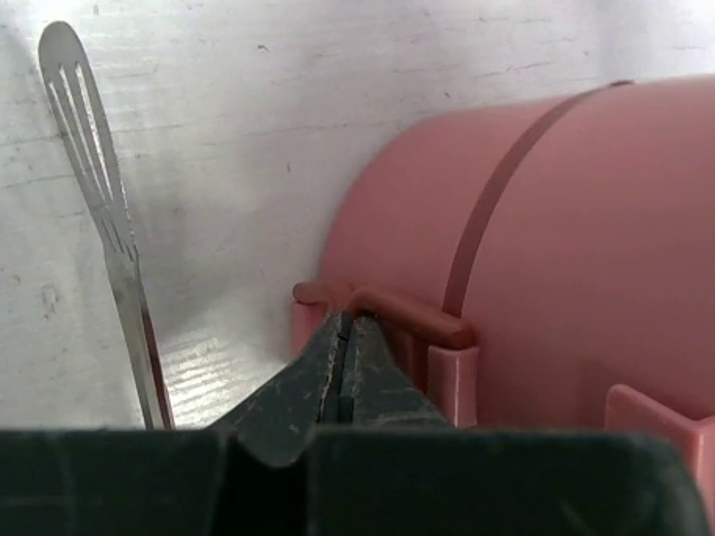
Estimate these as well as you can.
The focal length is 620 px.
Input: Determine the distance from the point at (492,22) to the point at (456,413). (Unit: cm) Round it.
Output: 16 cm
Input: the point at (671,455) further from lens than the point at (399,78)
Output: no
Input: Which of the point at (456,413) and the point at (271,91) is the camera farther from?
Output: the point at (271,91)
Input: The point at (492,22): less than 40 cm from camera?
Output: yes
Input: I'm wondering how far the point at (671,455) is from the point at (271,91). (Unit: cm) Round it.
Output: 17 cm
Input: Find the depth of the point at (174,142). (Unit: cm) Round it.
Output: 17 cm
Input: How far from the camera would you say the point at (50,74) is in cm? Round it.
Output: 15 cm
